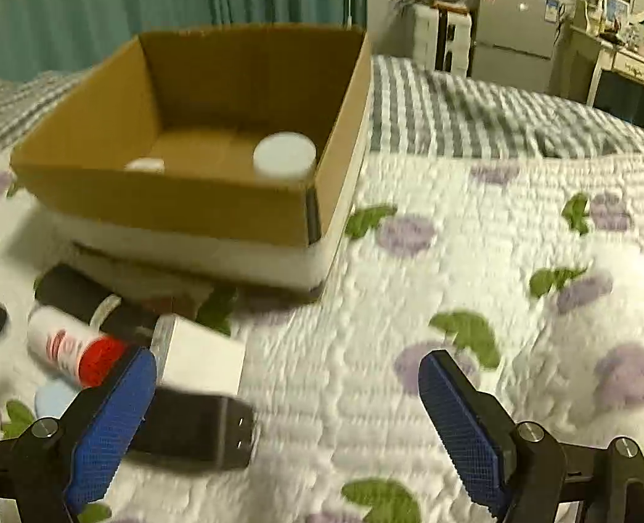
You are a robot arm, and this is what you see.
Find the distance between the spot at (509, 374) and the camera. Answer: That's 198 mm.
Need depth of the spot at (309, 459) from the camera. Answer: Around 179 mm.
What distance is the spot at (127, 393) from the camera at? Answer: 87 mm or so.
Out of the spot at (517, 58) and the spot at (408, 428), which is closer in? Answer: That would be the spot at (408, 428).
Where along the depth axis is the spot at (254, 56), counting from the camera? Answer: Its depth is about 291 mm.
If I drew a straight line from the spot at (127, 393) to the spot at (408, 428), how long would it be? Answer: I get 147 mm.
